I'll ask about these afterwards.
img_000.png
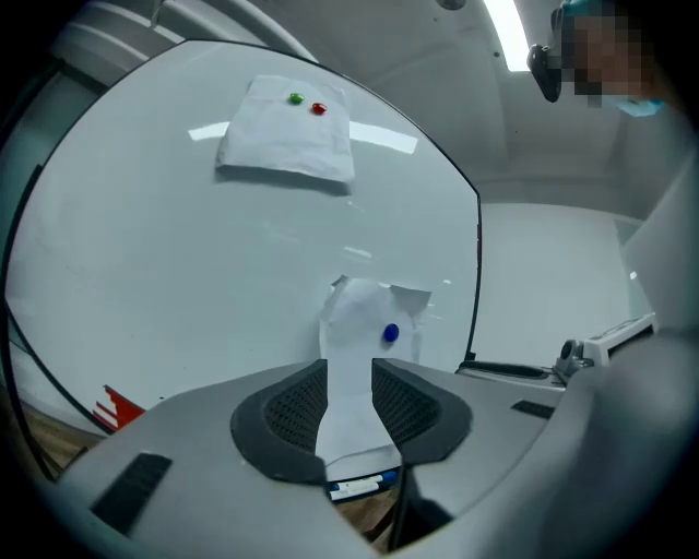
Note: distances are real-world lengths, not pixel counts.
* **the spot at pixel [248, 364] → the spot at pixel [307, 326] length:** 8.7 cm
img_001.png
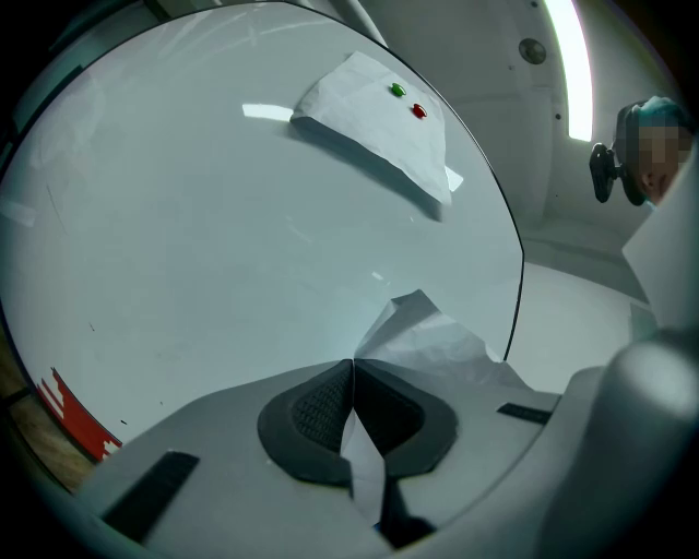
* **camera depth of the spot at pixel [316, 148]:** 12.1 cm
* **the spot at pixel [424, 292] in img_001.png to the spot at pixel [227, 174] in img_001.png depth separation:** 7.7 cm
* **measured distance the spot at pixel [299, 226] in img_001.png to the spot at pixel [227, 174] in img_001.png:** 6.9 cm
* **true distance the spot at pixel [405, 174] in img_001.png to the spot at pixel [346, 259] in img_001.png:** 11.7 cm
